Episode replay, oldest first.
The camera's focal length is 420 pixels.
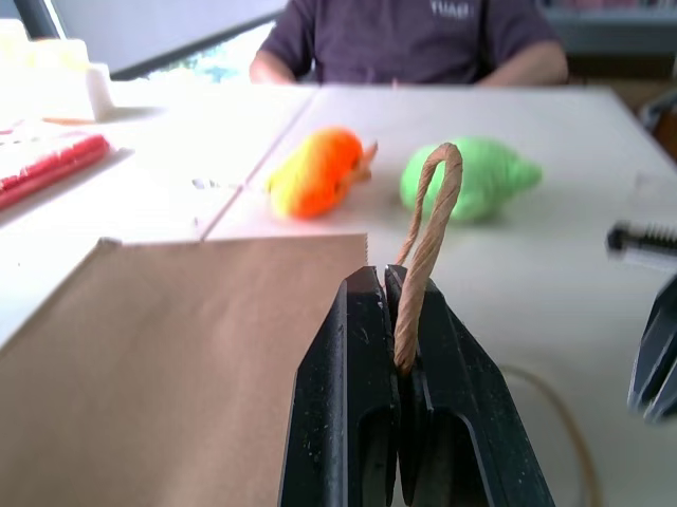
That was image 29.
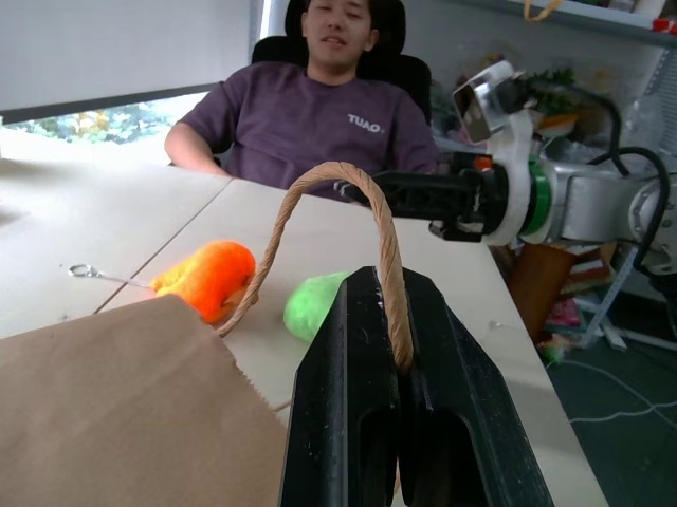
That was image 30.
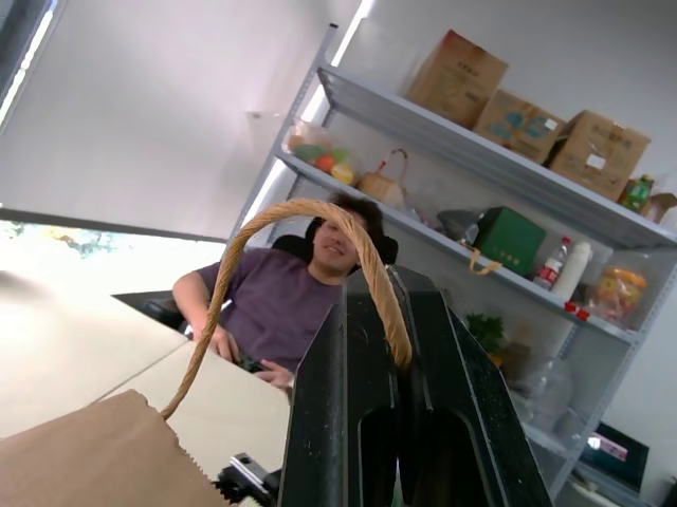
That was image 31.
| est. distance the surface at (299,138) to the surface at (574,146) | 98.3 cm |
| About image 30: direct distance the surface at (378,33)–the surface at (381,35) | 1.1 cm |
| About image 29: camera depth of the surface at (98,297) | 26.3 cm |
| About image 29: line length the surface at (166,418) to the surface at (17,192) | 31.3 cm |
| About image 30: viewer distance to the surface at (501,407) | 6.1 cm |
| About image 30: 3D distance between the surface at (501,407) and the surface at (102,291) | 39.7 cm |
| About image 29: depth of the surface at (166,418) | 18.9 cm |
